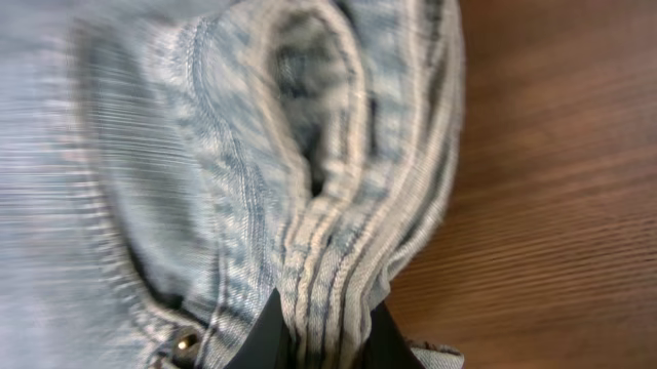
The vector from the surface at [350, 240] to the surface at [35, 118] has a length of 15.3 cm.
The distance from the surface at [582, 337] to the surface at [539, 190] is 5.5 cm.
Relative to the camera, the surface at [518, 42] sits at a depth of 10.4 cm.
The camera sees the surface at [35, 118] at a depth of 14.4 cm.
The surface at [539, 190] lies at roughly 11.0 cm from the camera.
